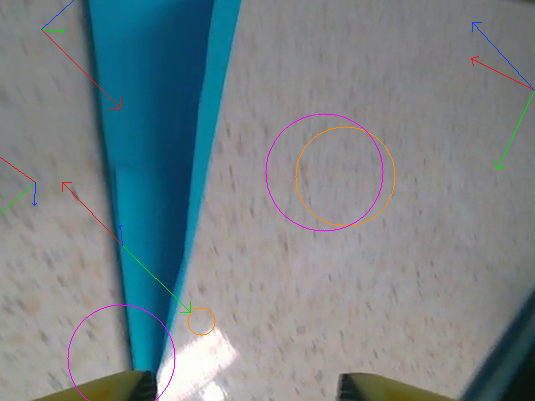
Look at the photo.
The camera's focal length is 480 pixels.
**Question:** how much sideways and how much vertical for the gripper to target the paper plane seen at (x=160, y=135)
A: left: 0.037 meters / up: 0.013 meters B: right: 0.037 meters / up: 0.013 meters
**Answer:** A

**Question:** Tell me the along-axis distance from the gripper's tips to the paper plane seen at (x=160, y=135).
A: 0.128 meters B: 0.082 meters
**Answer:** A

